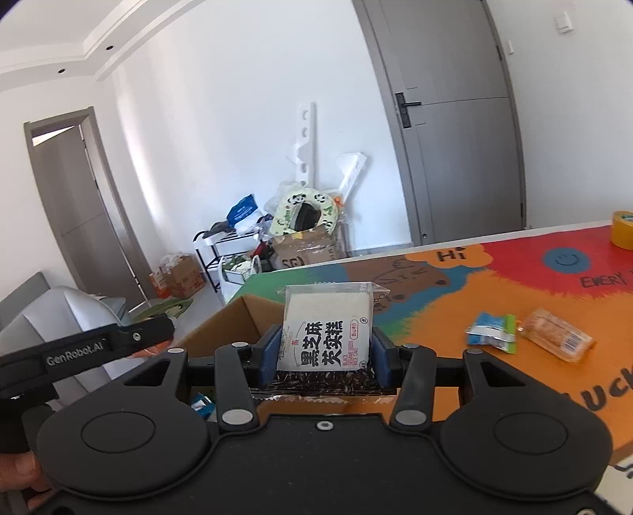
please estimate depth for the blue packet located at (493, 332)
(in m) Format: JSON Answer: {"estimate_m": 0.28}
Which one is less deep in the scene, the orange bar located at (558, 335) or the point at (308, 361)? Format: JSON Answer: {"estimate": "point at (308, 361)"}
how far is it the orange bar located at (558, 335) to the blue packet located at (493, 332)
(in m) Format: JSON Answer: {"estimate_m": 0.08}
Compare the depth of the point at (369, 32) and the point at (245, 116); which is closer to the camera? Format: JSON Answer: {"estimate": "point at (369, 32)"}
